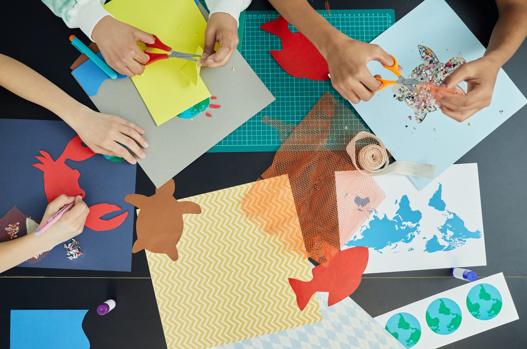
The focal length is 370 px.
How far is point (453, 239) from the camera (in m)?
0.73
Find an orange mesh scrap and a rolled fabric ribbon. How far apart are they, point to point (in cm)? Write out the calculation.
Orange mesh scrap: at (319, 177), depth ≈ 73.8 cm
Rolled fabric ribbon: at (381, 162), depth ≈ 71.7 cm
Offset across the image ≈ 12.0 cm
Depth offset = 73.8 - 71.7 = 2.1 cm
Distance = sqrt(offset across the image^2 + depth offset^2) = sqrt(12.0^2 + 2.1^2) = 12.2 cm
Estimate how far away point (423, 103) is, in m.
0.73
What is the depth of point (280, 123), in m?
0.75
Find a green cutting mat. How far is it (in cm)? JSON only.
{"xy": [287, 84], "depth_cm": 75.2}
